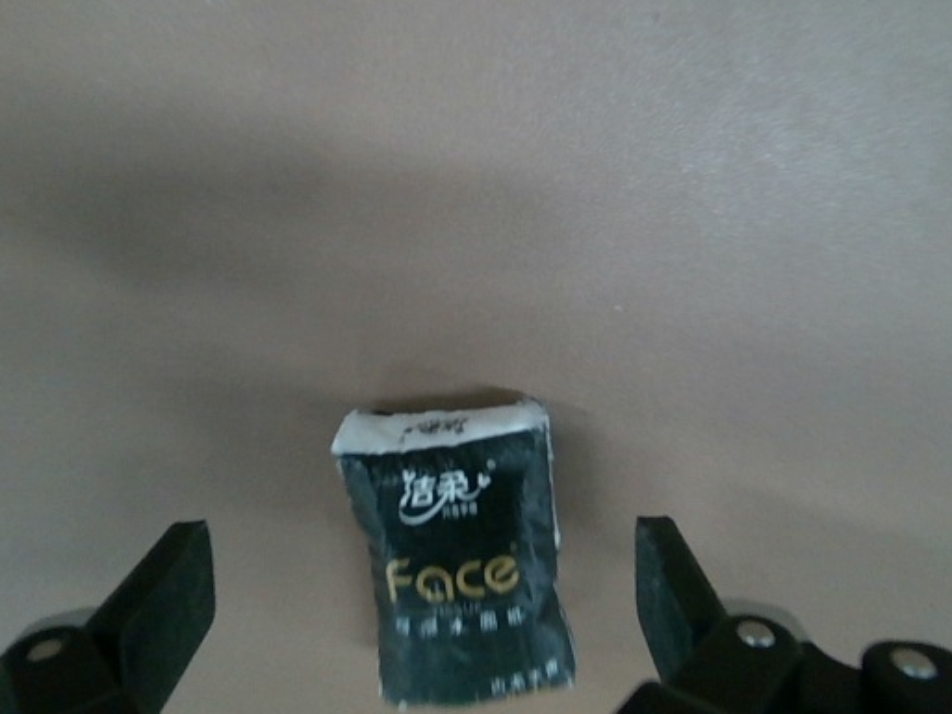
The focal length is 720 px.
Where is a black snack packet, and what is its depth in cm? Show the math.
Location: (459, 557)
Edge pixels: (372, 562), (557, 542)
Size in pixels = √((557 - 372)² + (562 - 542)²) = 186 px
Real size ≈ 4.3 cm
Depth = focal length × real size / size in pixels = 720 × 4.3 / 186 = 16.6 cm
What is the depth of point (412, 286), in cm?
18.9
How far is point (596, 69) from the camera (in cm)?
17.9
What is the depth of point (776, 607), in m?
0.200
